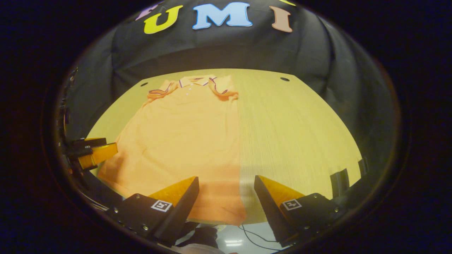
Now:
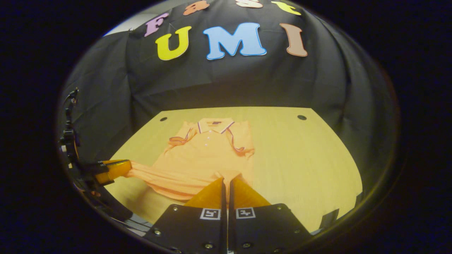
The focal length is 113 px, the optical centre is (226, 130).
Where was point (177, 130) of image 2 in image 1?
[157, 88]
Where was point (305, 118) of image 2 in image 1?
[289, 80]
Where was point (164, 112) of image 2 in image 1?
[145, 79]
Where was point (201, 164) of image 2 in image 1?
[181, 110]
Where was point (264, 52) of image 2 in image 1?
[250, 24]
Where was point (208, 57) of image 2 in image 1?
[194, 27]
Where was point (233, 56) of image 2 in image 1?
[219, 26]
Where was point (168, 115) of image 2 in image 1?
[149, 80]
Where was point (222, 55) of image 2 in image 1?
[209, 25]
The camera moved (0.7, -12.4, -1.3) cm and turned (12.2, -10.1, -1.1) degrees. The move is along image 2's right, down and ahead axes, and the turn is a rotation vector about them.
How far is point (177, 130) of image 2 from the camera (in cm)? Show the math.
In image 1: (157, 88)
Lens distortion: too large to triangulate
Depth by eye ≈ 52.9 cm
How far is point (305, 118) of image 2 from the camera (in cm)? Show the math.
In image 1: (289, 80)
Lens distortion: too large to triangulate
Depth by eye ≈ 49.6 cm
